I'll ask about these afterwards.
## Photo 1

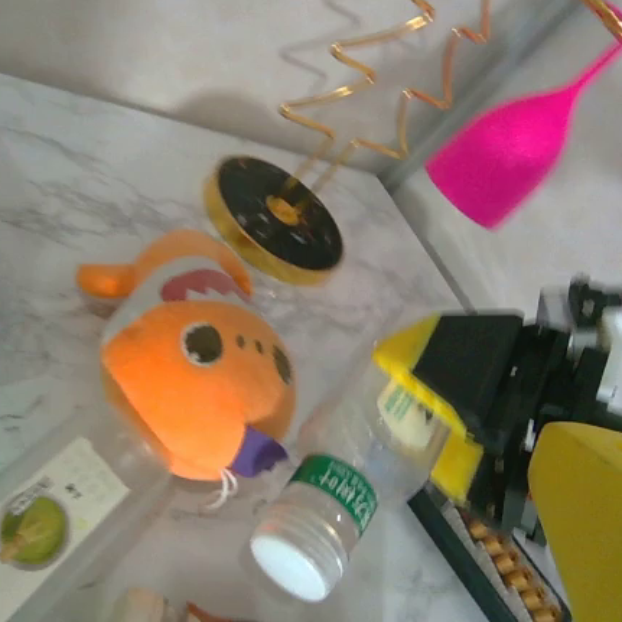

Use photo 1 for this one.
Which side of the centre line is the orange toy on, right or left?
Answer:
left
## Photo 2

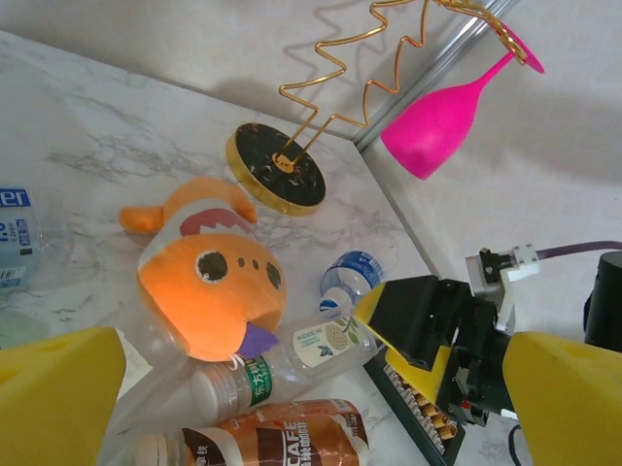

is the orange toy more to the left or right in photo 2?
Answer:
left
